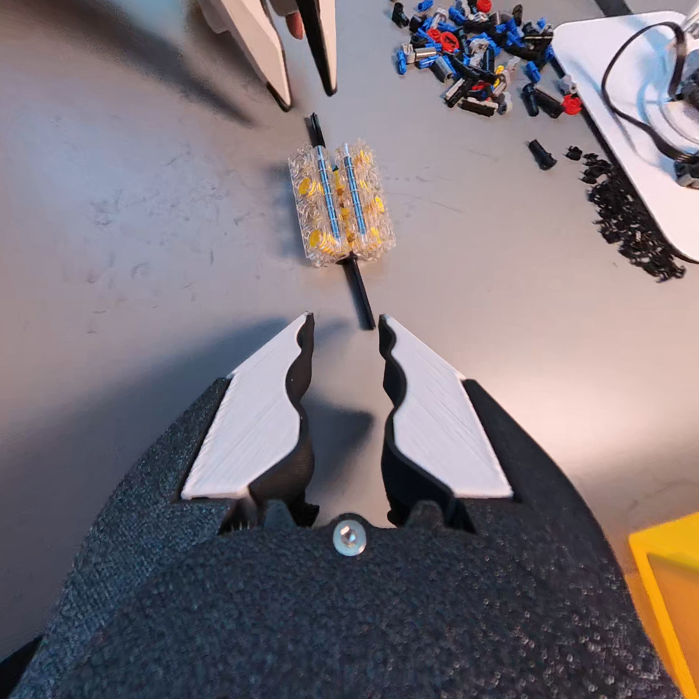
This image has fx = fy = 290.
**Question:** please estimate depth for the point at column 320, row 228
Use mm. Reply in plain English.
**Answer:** 157 millimetres from the camera.

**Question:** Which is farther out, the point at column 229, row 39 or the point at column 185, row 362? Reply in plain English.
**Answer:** I think the point at column 229, row 39.

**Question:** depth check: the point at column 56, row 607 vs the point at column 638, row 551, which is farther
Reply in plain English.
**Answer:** The farther one is the point at column 638, row 551.

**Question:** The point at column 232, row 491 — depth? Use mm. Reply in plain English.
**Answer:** Roughly 63 millimetres.

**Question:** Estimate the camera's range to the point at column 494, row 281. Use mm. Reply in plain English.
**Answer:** Roughly 188 millimetres.

